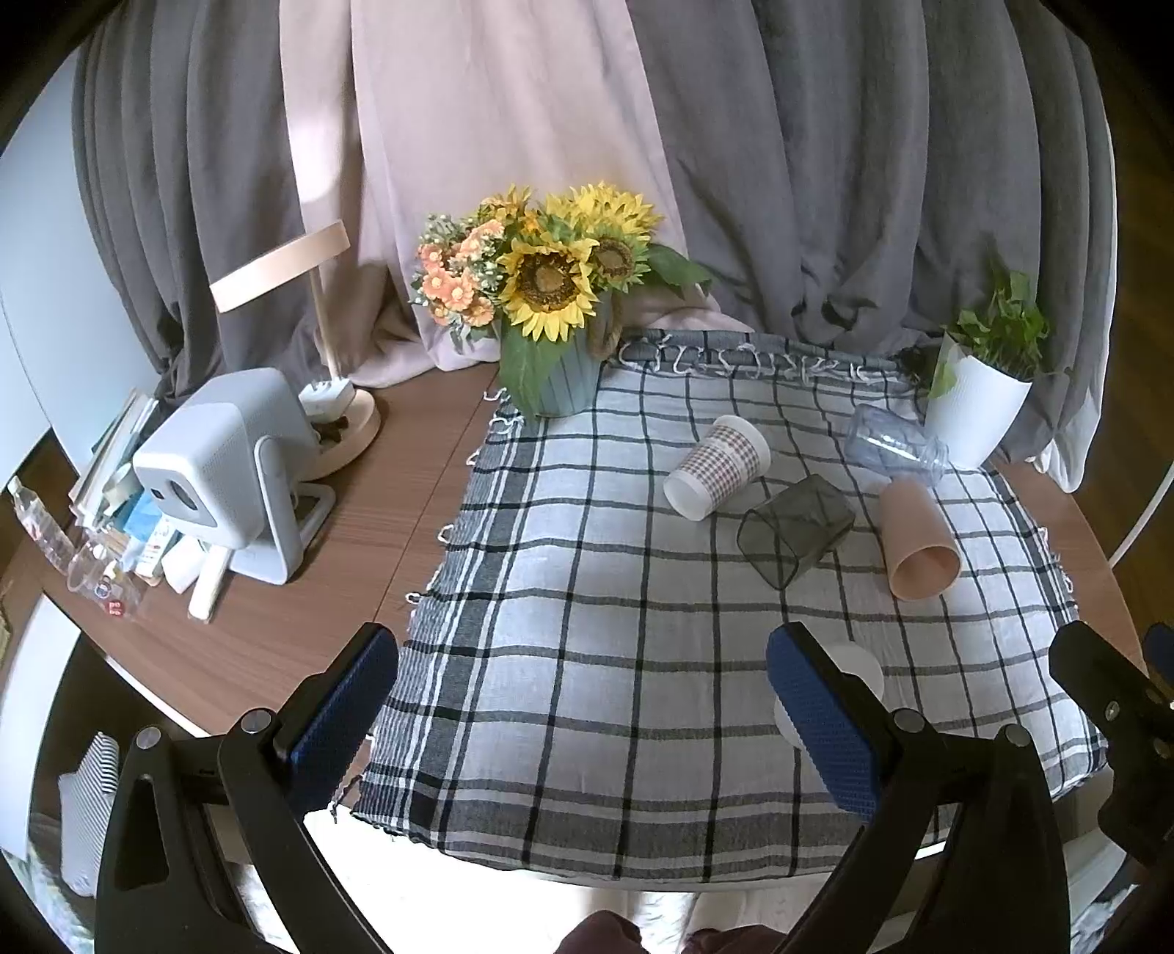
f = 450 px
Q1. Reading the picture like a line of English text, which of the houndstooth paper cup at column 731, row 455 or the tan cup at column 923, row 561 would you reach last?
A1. The tan cup

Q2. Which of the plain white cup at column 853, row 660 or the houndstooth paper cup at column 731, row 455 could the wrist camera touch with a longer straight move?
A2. The houndstooth paper cup

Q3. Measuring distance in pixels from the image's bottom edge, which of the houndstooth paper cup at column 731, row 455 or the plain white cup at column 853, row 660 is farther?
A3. The houndstooth paper cup

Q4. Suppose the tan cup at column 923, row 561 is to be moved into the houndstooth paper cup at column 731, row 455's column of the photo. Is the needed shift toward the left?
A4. Yes

